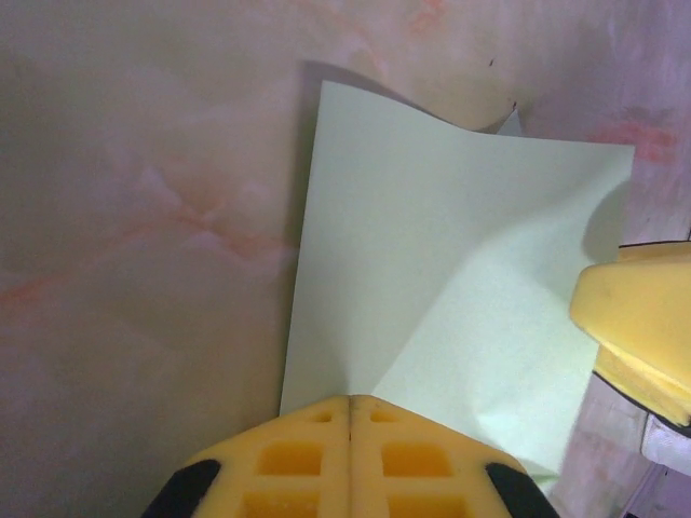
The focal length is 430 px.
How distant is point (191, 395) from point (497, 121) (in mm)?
100

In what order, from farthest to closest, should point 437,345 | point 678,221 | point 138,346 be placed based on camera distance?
point 678,221 > point 437,345 > point 138,346

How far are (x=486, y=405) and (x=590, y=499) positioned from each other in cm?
24.7

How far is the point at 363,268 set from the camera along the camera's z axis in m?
0.089

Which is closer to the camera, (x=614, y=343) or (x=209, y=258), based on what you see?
(x=209, y=258)

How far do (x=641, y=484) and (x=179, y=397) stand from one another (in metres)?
0.560

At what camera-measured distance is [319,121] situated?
75mm

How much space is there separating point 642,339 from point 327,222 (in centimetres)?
7.7

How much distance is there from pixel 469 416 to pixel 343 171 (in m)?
0.080

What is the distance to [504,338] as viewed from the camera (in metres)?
0.119

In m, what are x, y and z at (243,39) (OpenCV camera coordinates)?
(-0.015, -0.033, 0.063)

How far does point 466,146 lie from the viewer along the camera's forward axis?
103mm

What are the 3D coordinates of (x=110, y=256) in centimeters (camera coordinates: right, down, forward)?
(-3.2, 0.0, 5.7)

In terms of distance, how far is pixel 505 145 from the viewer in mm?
112

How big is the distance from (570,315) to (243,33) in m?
0.102

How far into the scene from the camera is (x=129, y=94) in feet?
0.178

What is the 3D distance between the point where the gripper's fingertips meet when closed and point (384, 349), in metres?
0.012

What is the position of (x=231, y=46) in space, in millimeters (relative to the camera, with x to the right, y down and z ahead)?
(-17, -31, 62)

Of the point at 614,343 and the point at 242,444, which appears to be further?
the point at 614,343

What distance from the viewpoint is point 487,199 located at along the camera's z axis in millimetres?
110

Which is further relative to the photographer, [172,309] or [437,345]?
[437,345]

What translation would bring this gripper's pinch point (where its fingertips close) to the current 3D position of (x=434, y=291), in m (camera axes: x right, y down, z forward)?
(0.021, -0.022, 0.009)

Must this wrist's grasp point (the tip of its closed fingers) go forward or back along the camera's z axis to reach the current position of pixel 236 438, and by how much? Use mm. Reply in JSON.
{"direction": "back", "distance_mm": 24}

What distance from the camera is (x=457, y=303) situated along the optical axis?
109 millimetres

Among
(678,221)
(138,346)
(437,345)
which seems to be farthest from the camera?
(678,221)

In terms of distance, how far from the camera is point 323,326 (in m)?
0.085

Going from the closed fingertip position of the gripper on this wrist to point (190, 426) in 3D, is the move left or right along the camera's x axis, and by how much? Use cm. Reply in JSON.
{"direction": "left", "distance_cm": 2.7}
